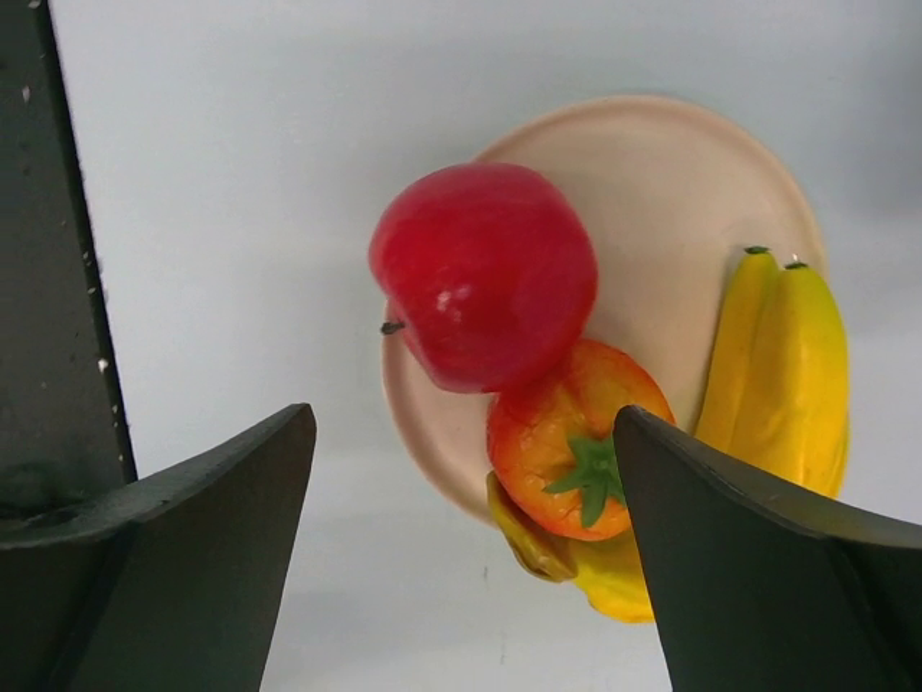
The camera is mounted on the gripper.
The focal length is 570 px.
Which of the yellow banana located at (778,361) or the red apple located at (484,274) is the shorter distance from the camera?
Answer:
red apple
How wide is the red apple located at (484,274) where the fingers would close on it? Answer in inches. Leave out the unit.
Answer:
2.7
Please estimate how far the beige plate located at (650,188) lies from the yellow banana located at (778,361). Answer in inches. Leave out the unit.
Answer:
3.6
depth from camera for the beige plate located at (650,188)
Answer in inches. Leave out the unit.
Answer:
9.8
